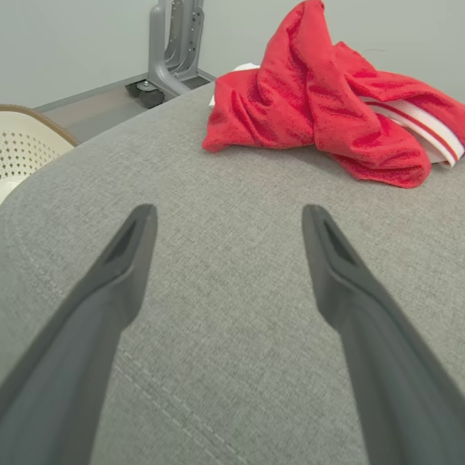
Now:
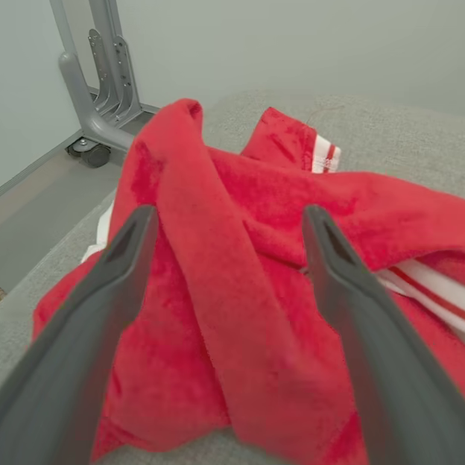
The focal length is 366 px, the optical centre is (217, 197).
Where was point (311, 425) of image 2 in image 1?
[354, 130]
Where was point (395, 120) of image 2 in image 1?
hidden
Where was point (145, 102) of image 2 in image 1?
[202, 68]
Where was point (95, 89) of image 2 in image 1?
[165, 45]
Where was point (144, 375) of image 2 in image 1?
[279, 103]
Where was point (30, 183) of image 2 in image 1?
[94, 104]
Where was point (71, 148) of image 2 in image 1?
[133, 86]
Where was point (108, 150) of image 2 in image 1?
[163, 95]
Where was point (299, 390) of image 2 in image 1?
[353, 115]
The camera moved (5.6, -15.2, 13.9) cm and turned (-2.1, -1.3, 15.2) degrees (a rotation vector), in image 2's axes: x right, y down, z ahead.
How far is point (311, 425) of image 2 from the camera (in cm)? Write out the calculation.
In image 1: (354, 130)
Lens distortion: small
Without the rotation = (354, 130) rotated by (2.1, 1.3, -15.2) degrees = (340, 80)
Shift in y = 80 - 425 = -345 px
Pixels from centre = 80 - 197 = -117 px
Depth = (focal length · move down - pixels from centre · move ahead) / shift = (366 · (-15.2) - (-117) · 13.9) / (-345) = (-5563.2 - (-1626.3)) / (-345) = -3936.9 / (-345) = 11.4 cm
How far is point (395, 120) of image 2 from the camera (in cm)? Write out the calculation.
In image 1: hidden, so can't triangulate
Estimated depth ≈ 30.8 cm
